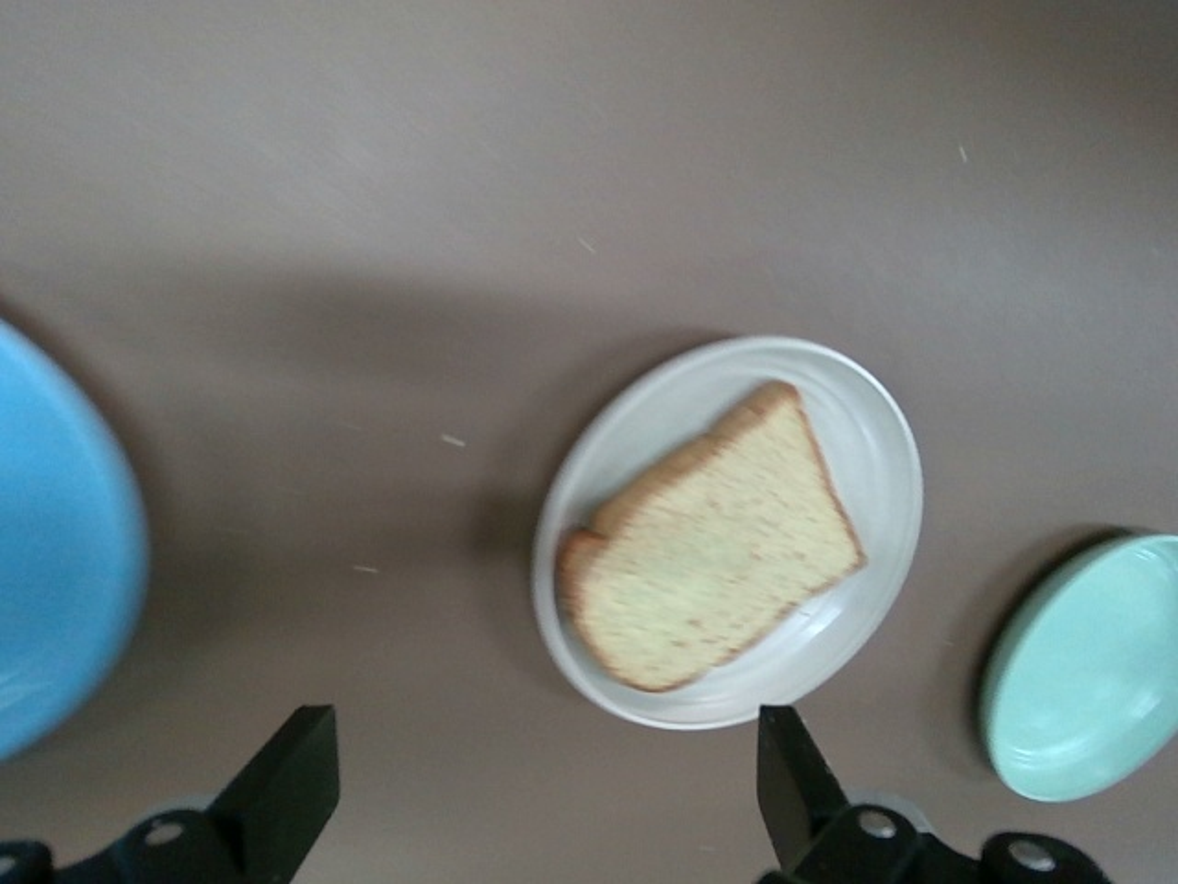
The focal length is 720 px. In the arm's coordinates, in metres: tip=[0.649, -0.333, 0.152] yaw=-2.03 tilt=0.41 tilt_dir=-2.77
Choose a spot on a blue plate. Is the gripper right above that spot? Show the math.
Blue plate: at (57, 540)
Spot straight below the gripper: (456, 472)
Offset right in the picture ≈ -0.143 m
Offset up in the picture ≈ 0.001 m
Picture right, in the arm's axes = (cos(yaw), sin(yaw)) = (cos(-2.03), sin(-2.03)) = (-0.443, -0.896)
Picture up, in the arm's axes = (-sin(yaw), cos(yaw)) = (0.896, -0.443)
Move = offset right × picture right + offset up × picture up = -0.143 × (-0.443, -0.896) + 0.001 × (0.896, -0.443) = (0.064, 0.128) m
New position = tip + move = (0.649, -0.333) + (0.064, 0.128) = (0.713, -0.205) m
Distance to move = √(0.064² + 0.128²) = 0.143 m
Lined up (within 0.02 m)? 0.143 ≥ 0.02, so no
